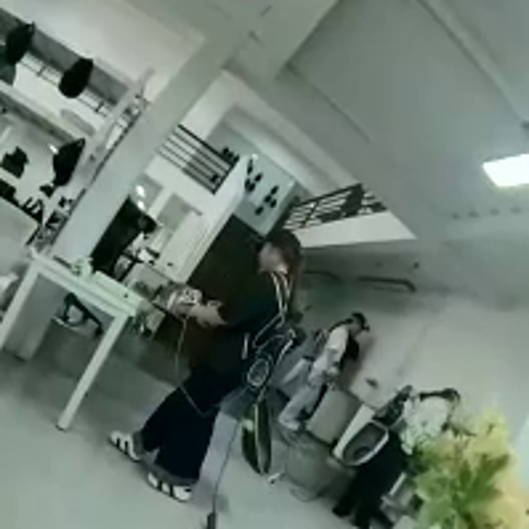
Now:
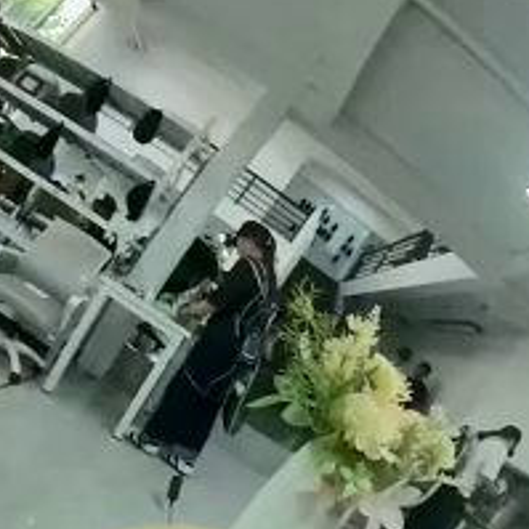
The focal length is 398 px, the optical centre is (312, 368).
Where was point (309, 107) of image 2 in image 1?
[250, 59]
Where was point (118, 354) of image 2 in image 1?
[46, 332]
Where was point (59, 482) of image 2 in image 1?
[16, 494]
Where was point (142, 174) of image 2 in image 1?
[68, 131]
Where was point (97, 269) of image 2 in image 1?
[22, 242]
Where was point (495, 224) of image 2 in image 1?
[439, 189]
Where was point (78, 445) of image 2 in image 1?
[24, 445]
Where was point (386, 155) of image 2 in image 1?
[330, 113]
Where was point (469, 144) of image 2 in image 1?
[420, 110]
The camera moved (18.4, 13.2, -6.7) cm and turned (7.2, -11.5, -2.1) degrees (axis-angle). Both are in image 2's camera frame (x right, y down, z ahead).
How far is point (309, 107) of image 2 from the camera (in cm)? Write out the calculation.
In image 1: (250, 59)
Lens distortion: too large to triangulate
Estimated depth ≈ 284.5 cm
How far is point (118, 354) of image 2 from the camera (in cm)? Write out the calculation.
In image 1: (46, 332)
Lens distortion: too large to triangulate
Estimated depth ≈ 297.8 cm
